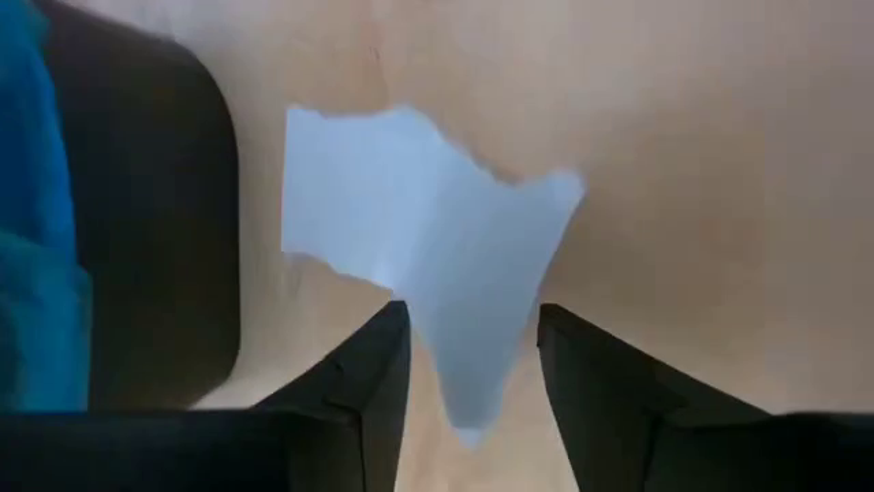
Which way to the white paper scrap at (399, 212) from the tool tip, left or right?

left

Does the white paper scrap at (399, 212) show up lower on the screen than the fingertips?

no

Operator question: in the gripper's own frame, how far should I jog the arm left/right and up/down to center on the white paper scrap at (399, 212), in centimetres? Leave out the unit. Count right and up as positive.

(-2.3, 2.0)

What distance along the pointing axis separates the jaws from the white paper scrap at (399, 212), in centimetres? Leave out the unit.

3.5

